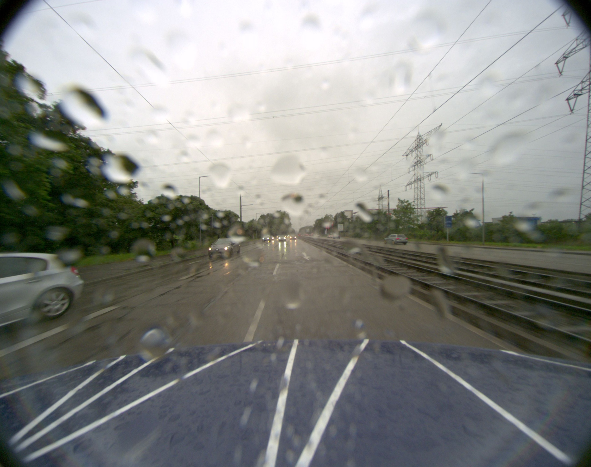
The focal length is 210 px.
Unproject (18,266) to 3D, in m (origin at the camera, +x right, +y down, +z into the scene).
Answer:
(-5.23, 0.57, 3.90)

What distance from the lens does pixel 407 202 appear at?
4521 cm

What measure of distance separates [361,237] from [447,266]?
5629 cm

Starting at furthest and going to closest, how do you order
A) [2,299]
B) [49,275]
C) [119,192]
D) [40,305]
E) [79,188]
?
[119,192] > [79,188] > [49,275] > [40,305] > [2,299]

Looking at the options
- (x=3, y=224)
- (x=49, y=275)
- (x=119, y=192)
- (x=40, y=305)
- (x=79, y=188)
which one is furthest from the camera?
(x=119, y=192)

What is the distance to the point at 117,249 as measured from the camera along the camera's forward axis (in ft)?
73.2

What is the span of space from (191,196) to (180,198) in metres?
0.97

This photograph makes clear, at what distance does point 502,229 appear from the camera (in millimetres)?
25081

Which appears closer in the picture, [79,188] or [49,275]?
[49,275]

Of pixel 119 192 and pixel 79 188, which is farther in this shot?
pixel 119 192

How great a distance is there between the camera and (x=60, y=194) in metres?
17.0

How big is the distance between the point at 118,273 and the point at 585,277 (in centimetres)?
1870

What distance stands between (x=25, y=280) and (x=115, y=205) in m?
21.5

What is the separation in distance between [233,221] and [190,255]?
16.3 metres

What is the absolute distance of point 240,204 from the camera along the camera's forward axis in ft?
151

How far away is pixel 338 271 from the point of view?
30.4 ft

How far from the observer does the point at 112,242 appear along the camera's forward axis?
22399 millimetres

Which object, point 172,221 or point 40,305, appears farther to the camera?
point 172,221

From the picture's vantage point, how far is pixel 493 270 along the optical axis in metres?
9.38

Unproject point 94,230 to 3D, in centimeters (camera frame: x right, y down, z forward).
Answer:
(-1372, -36, 1410)

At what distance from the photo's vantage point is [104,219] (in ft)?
48.4

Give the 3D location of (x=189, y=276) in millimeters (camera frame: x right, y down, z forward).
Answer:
(-4681, 1753, 9043)

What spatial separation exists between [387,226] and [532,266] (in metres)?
43.5
